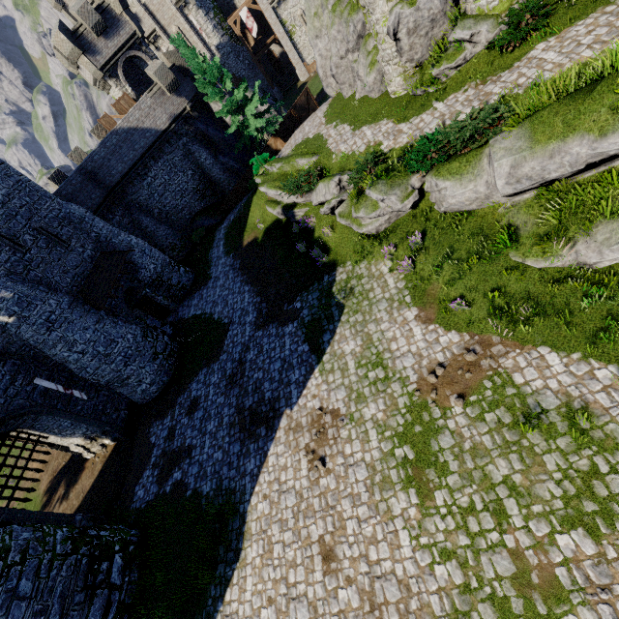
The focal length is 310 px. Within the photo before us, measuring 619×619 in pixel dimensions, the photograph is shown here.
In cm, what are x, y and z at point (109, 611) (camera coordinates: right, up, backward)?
(-775, -1173, -1201)

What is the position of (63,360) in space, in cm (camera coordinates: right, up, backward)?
(-1384, -286, -1741)

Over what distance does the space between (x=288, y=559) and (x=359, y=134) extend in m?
19.2

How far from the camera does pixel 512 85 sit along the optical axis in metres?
10.6

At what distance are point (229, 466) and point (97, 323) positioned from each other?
37.7 feet

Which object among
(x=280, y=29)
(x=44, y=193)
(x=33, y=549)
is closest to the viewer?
(x=33, y=549)

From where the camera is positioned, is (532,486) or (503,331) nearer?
(532,486)

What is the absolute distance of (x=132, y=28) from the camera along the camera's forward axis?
26859 millimetres

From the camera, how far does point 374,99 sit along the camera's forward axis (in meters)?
18.3

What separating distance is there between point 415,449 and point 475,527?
220 cm

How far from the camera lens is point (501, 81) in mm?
11617

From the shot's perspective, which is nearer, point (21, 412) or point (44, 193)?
point (21, 412)

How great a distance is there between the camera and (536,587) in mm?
6438

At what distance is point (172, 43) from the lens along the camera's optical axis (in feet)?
72.8

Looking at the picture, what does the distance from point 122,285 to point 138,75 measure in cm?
2554

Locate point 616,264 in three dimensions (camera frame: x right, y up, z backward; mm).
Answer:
(8534, 1250, -8602)

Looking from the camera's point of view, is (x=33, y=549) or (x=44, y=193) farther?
(x=44, y=193)

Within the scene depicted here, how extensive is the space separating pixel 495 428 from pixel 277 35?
4717 cm

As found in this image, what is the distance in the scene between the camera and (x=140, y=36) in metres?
27.3

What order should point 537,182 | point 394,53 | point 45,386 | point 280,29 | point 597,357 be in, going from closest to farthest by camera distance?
point 597,357
point 537,182
point 394,53
point 45,386
point 280,29

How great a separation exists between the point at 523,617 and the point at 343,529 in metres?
4.37

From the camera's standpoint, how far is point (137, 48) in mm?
27891

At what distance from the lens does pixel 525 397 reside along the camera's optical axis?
8250 mm
